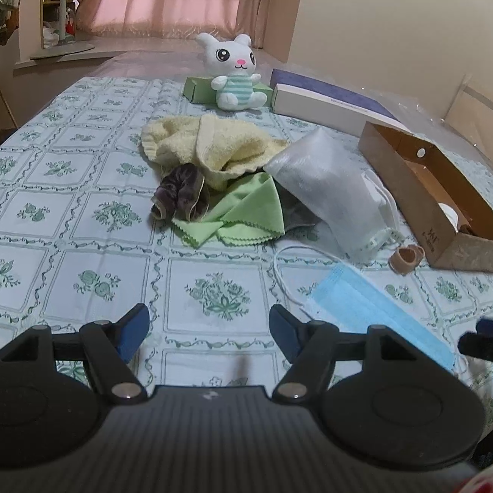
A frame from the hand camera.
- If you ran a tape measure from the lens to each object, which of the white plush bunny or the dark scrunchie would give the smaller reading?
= the dark scrunchie
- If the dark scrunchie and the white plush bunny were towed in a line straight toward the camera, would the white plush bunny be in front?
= no
